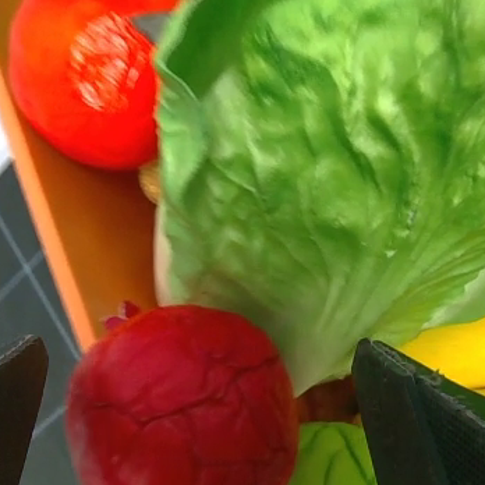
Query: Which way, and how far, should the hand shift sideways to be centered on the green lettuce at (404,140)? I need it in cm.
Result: Approximately 4.5 centimeters to the right.
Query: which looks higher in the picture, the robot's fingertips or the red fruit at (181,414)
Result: In the picture, the robot's fingertips appear higher than the red fruit at (181,414).
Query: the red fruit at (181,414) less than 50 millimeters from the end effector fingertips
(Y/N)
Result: Y.
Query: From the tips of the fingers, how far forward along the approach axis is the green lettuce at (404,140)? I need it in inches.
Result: About 0.6 inches, forward only.
